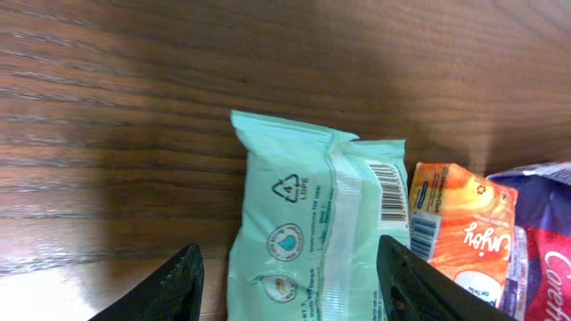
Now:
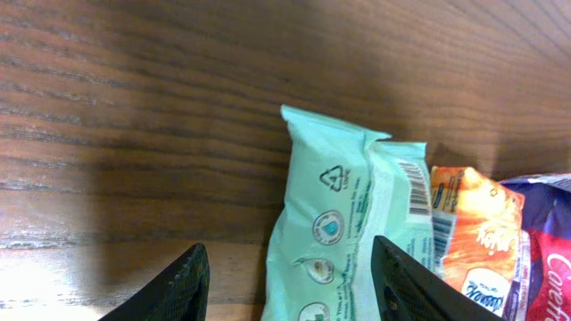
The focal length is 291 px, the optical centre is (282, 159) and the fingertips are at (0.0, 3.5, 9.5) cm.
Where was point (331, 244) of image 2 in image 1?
[289, 260]
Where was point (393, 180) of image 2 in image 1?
[360, 185]
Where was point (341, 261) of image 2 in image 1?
[303, 277]
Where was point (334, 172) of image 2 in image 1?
[289, 182]
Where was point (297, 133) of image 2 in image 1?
[247, 141]
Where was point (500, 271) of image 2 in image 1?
[492, 273]
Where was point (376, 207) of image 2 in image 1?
[341, 216]
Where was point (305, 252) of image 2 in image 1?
[262, 270]
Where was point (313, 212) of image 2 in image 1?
[268, 226]
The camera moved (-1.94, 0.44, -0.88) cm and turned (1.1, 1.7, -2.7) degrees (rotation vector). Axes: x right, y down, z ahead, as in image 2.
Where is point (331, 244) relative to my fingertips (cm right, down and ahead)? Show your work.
In image 1: (289, 260)
Lens distortion: small
Corrected for the turn = (289, 260) rotated by (-1.1, -1.7, 2.7) degrees = (275, 266)
Shift in x = 275 − 331 = -56 px
Pixels from centre = 275 − 282 = -7 px
Depth = (focal length × move right − pixels from centre × move ahead) ÷ shift = (291 × (-1.94) − (-7) × (-0.88)) ÷ (-56) = (-564.54 − 6.16) ÷ (-56) = -570.7 ÷ (-56) = 10.2 cm
Right of the camera = (x − centre x) × depth ÷ focal length = (331 − 282) × 10.2 ÷ 291 = 1.7 cm
Down from the camera = (y − centre y) × depth ÷ focal length = (244 − 159) × 10.2 ÷ 291 = 3.0 cm
Offset = (right, down, depth) − fingertips = (1.7, 3.0, 10.2) − (0.0, 3.5, 9.5) = (1.7, -0.5, 0.7) cm
Would the fingertips close on that exact spot? maybe
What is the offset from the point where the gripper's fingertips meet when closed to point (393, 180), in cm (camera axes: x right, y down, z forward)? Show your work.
In image 1: (360, 185)
Lens distortion: small
Corrected for the turn = (360, 185) rotated by (-1.1, -1.7, 2.7) degrees = (350, 194)
Shift in x = 350 − 393 = -43 px
Pixels from centre = 350 − 282 = 68 px
Depth = (focal length × move right − pixels from centre × move ahead) ÷ shift = (291 × (-1.94) − 68 × (-0.88)) ÷ (-43) = (-564.54 − (-59.84)) ÷ (-43) = -504.7 ÷ (-43) = 11.7 cm
Right of the camera = (x − centre x) × depth ÷ focal length = (393 − 282) × 11.7 ÷ 291 = 4.5 cm
Down from the camera = (y − centre y) × depth ÷ focal length = (180 − 159) × 11.7 ÷ 291 = 0.8 cm
Offset = (right, down, depth) − fingertips = (4.5, 0.8, 11.7) − (0.0, 3.5, 9.5) = (4.5, -2.7, 2.2) cm
Would the fingertips close on that exact spot? no
